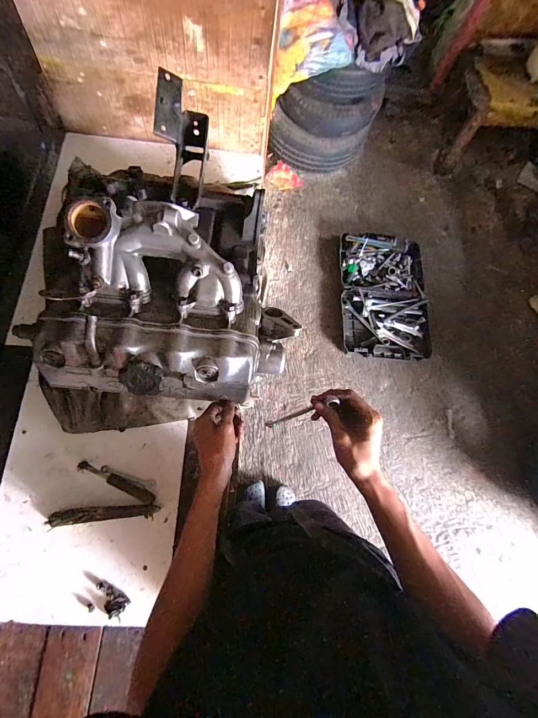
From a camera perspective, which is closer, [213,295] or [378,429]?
[378,429]

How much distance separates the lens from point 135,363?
436 millimetres

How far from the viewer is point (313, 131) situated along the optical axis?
5.259ft

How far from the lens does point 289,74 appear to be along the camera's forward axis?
1.345 m

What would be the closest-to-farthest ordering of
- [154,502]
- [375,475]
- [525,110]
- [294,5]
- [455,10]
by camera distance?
[375,475], [154,502], [294,5], [525,110], [455,10]

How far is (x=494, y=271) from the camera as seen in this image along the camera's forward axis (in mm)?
1762

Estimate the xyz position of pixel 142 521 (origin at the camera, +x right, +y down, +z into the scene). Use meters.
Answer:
(-0.259, 0.330, 0.648)

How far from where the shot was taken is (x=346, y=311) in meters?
1.557

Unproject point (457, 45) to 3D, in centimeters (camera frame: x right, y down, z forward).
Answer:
(92.9, -155.4, 169.0)

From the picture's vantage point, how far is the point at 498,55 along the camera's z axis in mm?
1699

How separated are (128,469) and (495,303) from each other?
1.834 meters

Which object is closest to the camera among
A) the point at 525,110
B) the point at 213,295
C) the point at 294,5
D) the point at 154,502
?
the point at 213,295

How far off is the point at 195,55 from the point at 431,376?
1420mm

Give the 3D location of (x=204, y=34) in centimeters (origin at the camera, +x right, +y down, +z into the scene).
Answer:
(-13.7, -68.1, 68.6)

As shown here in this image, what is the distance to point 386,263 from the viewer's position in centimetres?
163.2

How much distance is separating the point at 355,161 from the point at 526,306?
1152 mm

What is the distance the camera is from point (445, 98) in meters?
1.807

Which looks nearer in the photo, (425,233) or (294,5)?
(294,5)

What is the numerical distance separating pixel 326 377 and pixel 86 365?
1.158m

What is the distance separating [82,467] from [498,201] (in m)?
2.346

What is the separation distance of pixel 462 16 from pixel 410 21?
81.5 centimetres

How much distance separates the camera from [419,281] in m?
1.608
